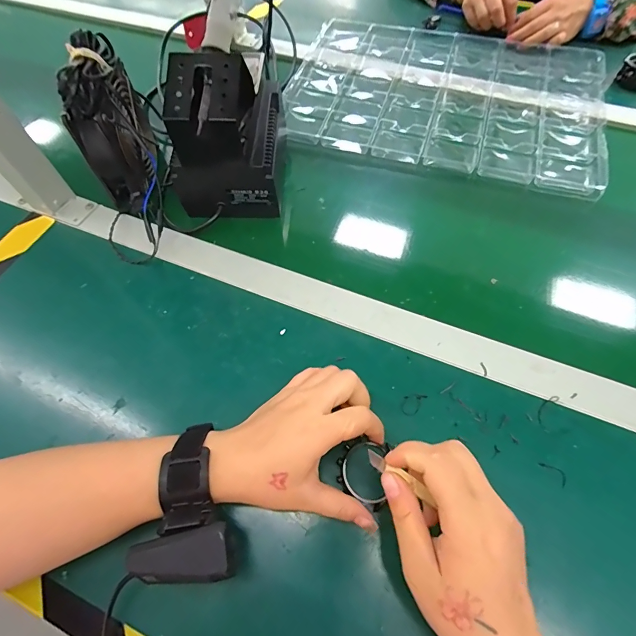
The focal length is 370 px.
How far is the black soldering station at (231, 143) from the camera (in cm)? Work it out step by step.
Opposite edges: (224, 52), (224, 216)
Actual span ≈ 18.6 cm
Span in pixels = 216 − 52 = 164 px
Depth = focal length × actual span ÷ span in pixels = 370 × 18.6 ÷ 164 = 42.0 cm
